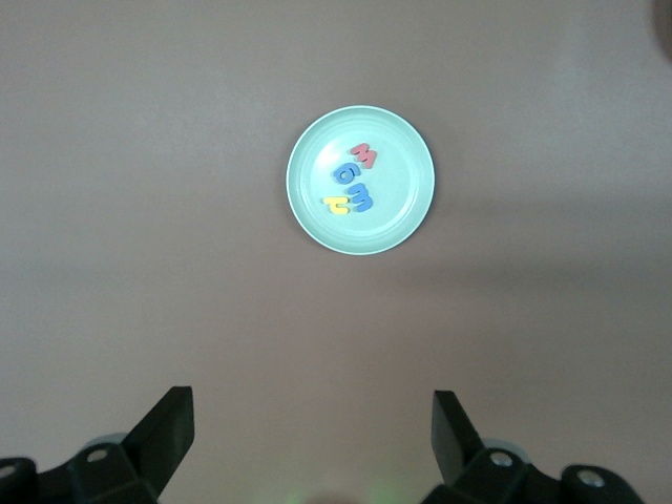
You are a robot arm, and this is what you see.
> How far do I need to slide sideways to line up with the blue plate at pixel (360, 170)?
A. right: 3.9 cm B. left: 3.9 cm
A. right: 3.9 cm
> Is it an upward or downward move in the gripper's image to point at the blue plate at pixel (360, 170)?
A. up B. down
A. up
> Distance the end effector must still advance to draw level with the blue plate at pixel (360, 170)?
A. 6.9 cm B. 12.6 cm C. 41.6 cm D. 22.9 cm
C. 41.6 cm
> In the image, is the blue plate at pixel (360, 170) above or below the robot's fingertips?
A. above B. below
A. above
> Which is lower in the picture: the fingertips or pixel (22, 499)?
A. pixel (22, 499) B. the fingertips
A. pixel (22, 499)
